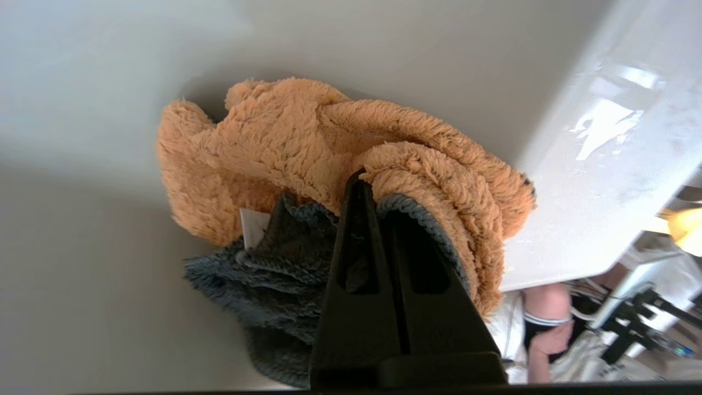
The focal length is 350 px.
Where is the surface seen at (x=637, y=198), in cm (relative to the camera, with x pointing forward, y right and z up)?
(30.5, 24.9, 0.1)

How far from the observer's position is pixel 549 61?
0.173 m

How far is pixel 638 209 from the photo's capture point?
0.317 metres

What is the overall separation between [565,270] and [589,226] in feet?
0.179

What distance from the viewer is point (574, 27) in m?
0.168

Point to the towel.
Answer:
[307,142]

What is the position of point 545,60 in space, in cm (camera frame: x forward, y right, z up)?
(17.2, 9.4, 6.8)

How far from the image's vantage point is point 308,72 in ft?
0.472

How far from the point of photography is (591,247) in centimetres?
32.6

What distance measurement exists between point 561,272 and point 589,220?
6.2 cm

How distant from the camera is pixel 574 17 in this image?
165 mm

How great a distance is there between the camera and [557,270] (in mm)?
325

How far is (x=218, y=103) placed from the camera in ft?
0.489
